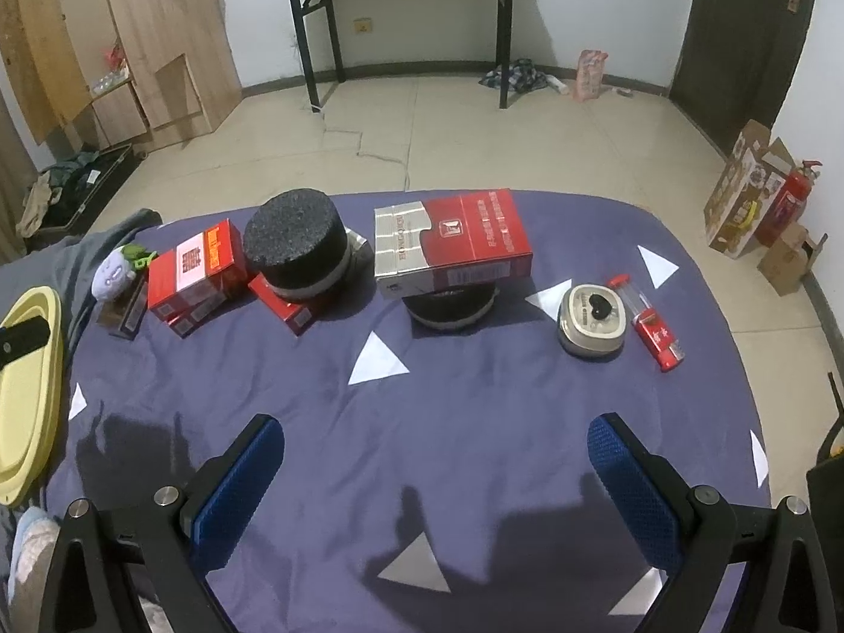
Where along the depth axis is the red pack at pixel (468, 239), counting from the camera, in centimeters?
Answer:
21.5 centimeters
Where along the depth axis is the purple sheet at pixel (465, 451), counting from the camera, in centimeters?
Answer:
22.7 centimeters
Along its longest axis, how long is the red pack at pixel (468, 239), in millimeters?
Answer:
88 millimeters
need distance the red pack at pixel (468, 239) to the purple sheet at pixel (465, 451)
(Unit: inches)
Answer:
5.1 inches
